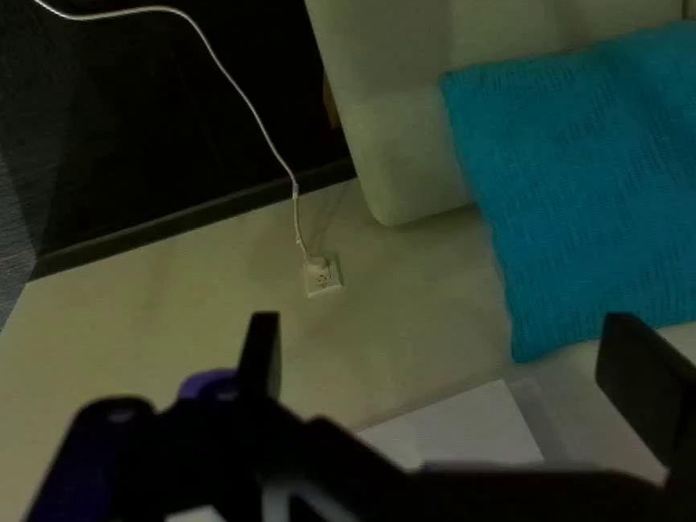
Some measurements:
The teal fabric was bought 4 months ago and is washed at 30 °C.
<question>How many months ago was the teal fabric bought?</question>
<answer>The teal fabric was bought 4 months ago.</answer>
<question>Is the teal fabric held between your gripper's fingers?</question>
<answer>No, it isn't.</answer>
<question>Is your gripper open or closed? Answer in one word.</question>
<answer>Open</answer>
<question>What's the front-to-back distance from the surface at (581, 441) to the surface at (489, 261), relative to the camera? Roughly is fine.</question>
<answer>Roughly 27 centimeters.</answer>
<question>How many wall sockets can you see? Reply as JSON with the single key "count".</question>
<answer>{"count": 1}</answer>
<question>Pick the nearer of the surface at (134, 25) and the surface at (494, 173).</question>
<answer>The surface at (494, 173).</answer>
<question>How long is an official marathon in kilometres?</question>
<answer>About 42.2 km</answer>
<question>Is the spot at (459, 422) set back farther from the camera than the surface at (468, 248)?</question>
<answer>No.</answer>
